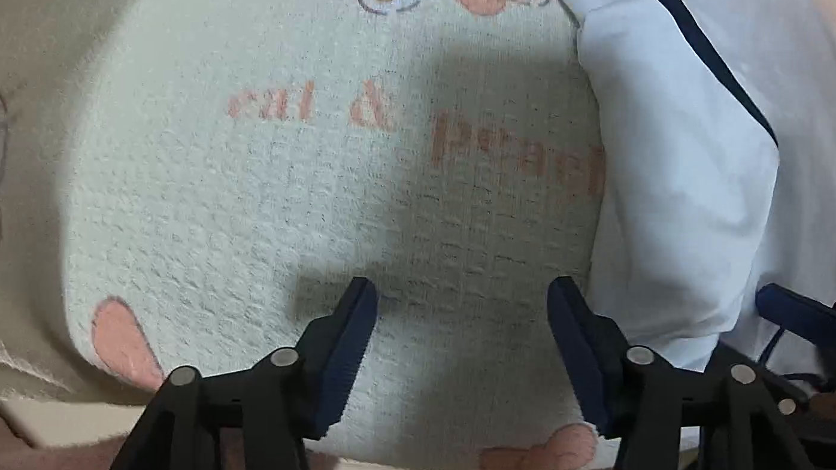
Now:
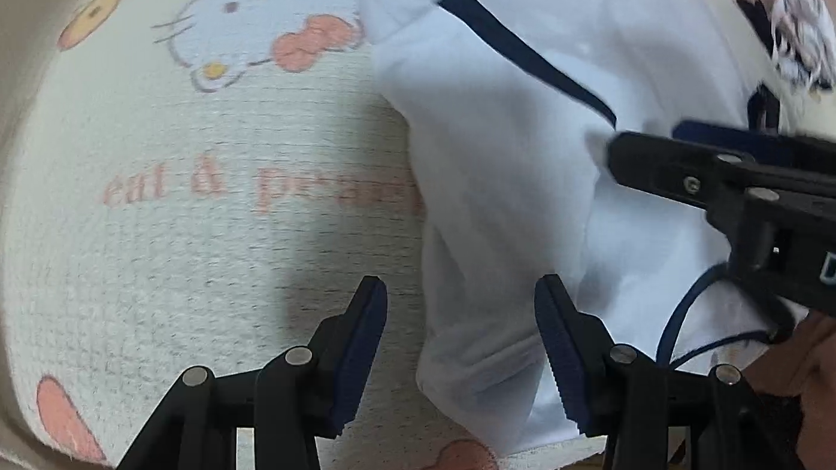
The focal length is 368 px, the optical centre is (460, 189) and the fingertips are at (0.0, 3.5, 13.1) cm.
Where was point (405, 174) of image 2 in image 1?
[588, 150]
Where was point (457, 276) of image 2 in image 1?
[626, 264]
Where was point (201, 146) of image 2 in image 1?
[365, 71]
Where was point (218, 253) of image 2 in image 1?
[376, 194]
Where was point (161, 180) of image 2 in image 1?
[311, 100]
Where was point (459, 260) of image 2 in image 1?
[631, 249]
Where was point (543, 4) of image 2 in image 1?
[709, 9]
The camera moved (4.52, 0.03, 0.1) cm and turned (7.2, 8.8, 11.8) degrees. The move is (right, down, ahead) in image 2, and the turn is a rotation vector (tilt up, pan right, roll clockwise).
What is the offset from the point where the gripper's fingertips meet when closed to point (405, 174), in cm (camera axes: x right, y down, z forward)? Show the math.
Same point in image 1: (588, 150)
Lens distortion: small
Corrected for the turn = (588, 150) rotated by (-7.2, -8.8, -11.8) degrees = (521, 178)
Disparity in x = 521 - 405 = 116 px
Pixels from centre = 521 - 460 = 61 px
Depth = (focal length * move right - pixels from centre * move ahead) / disparity = (368 * 4.52 - 61 * 0.1) / 116 = (1663.36 - 6.1) / 116 = 1657.26 / 116 = 14.3 cm
Right of the camera = (x - centre x) * depth / focal length = (405 - 460) * 14.3 / 368 = -2.1 cm
Down from the camera = (y - centre y) * depth / focal length = (174 - 189) * 14.3 / 368 = -0.6 cm
From the fingertips = (right, down, depth) - fingertips = (-2.1, -0.6, 14.3) - (0.0, 3.5, 13.1) = (-2.1, -4.1, 1.2) cm
Is that point where the fingertips would close? no
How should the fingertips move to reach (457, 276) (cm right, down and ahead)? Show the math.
Same point in image 1: (626, 264)
Lens distortion: too large to triangulate
Depth: about 12.2 cm
Right of the camera = (x - centre x) * depth / focal length = (457 - 460) * 12.2 / 368 = -0.1 cm
Down from the camera = (y - centre y) * depth / focal length = (276 - 189) * 12.2 / 368 = 2.9 cm
From the fingertips = (right, down, depth) - fingertips = (-0.1, 2.9, 12.2) - (0.0, 3.5, 13.1) = (-0.1, -0.6, -0.9) cm
Is that point where the fingertips would close? yes
